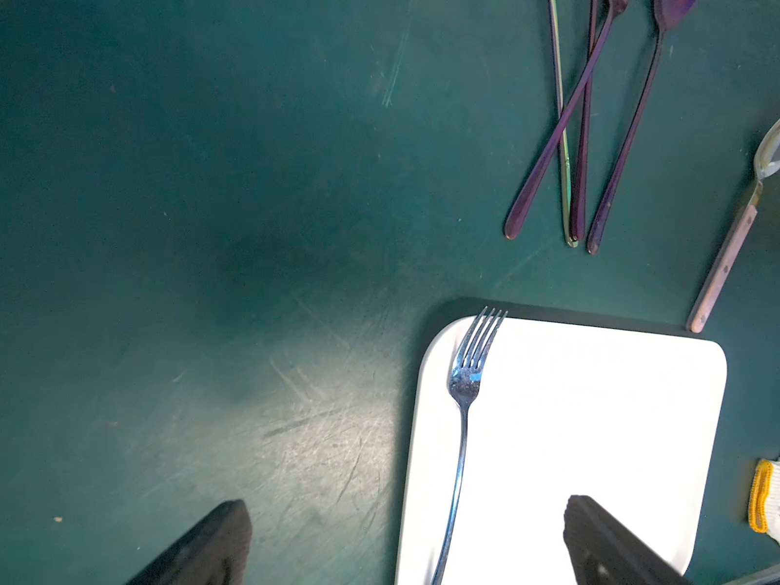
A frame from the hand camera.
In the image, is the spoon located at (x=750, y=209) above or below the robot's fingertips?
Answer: above
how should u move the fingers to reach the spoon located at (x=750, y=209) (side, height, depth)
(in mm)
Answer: right 300 millimeters, up 25 millimeters, forward 228 millimeters
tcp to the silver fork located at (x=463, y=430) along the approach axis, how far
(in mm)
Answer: 84 millimeters
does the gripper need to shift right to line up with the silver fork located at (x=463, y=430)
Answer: yes
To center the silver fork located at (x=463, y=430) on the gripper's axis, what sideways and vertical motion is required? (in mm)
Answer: right 33 millimeters, down 71 millimeters
